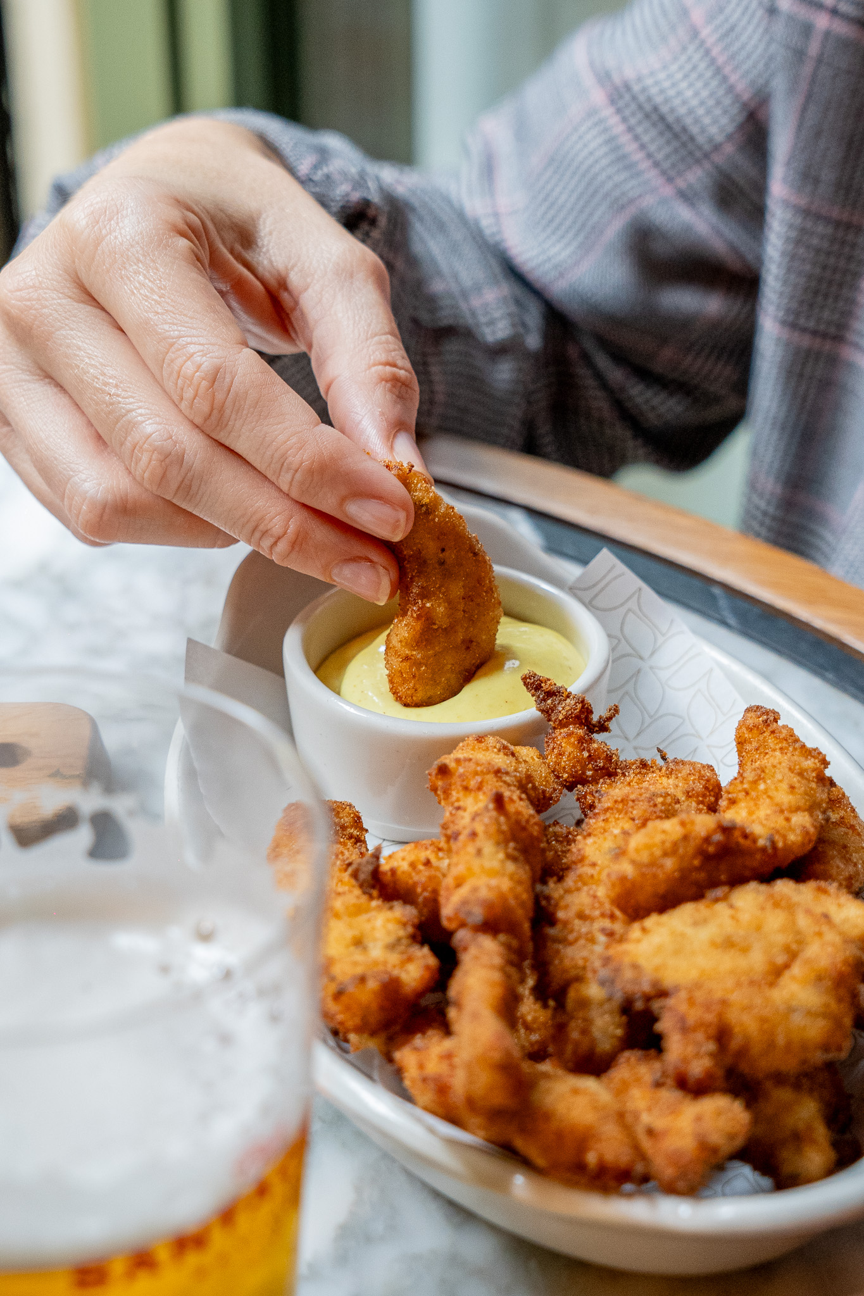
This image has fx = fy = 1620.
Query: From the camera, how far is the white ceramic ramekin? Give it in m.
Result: The camera is 0.350m from the white ceramic ramekin.
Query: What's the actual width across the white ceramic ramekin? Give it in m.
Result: Somewhere near 0.073m.
